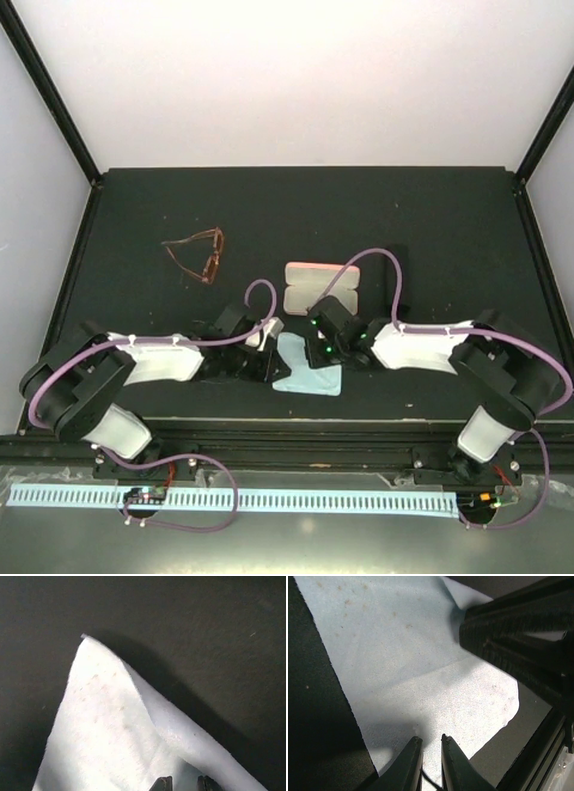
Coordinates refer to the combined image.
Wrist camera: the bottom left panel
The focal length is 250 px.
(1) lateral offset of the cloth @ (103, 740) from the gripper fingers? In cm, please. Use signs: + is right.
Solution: -3.7
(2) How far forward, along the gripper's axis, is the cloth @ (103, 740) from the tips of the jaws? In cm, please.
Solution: 2.3
